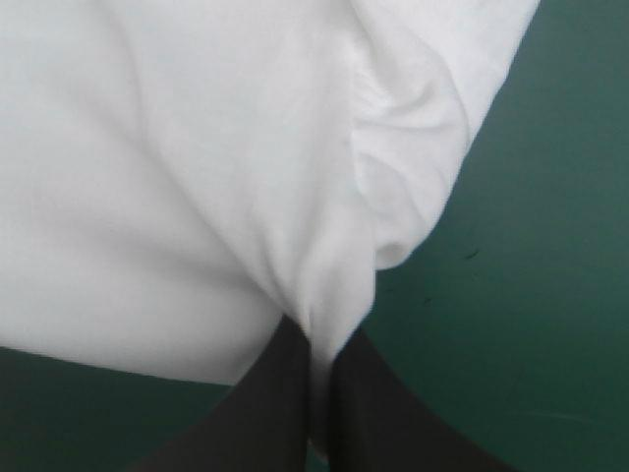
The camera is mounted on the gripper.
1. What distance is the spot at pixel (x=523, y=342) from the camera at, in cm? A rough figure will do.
24 centimetres
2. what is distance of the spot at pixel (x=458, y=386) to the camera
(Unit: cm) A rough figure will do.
25 centimetres
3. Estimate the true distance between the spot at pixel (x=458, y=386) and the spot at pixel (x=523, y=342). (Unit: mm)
40 millimetres
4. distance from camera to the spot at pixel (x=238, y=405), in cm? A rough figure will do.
8 centimetres
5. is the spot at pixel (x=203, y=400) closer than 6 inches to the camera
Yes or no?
No
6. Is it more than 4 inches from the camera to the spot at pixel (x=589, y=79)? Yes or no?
Yes
